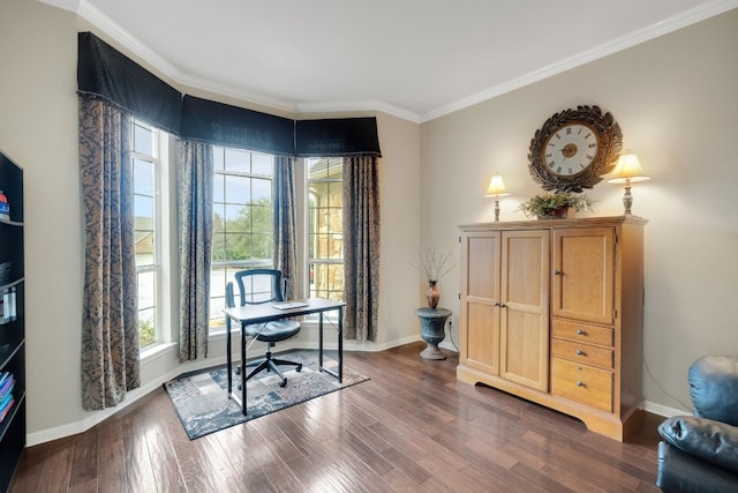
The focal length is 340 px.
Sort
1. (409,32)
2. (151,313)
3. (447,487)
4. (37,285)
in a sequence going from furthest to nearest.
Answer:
(151,313), (409,32), (37,285), (447,487)

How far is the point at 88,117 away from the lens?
7.61 ft

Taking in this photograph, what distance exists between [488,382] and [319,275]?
2.27 metres

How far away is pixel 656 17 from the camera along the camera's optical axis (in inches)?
95.3

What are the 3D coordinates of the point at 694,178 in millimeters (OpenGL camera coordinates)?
(2322, 485, -2402)

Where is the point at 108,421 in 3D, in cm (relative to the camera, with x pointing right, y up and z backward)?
(-190, -128, -247)

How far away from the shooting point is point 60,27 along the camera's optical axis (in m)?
2.22

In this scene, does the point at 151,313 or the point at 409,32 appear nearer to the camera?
the point at 409,32

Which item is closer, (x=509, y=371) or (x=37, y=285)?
(x=37, y=285)

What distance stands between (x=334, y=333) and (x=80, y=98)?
3.16 metres

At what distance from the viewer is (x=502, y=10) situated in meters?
2.33

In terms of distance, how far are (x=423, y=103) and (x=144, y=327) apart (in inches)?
149

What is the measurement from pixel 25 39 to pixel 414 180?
3614mm

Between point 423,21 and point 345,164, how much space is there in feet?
5.91

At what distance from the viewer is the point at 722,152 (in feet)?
7.54

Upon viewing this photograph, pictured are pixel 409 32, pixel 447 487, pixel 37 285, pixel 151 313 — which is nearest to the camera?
pixel 447 487

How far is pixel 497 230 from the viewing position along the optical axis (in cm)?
293

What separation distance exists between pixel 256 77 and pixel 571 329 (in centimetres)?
359

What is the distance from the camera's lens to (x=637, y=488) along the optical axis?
180 centimetres

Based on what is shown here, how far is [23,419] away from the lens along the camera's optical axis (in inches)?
82.0

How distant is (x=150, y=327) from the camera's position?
10.5ft

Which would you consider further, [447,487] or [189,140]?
[189,140]

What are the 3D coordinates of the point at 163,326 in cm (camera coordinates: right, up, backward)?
(-199, -77, -327)
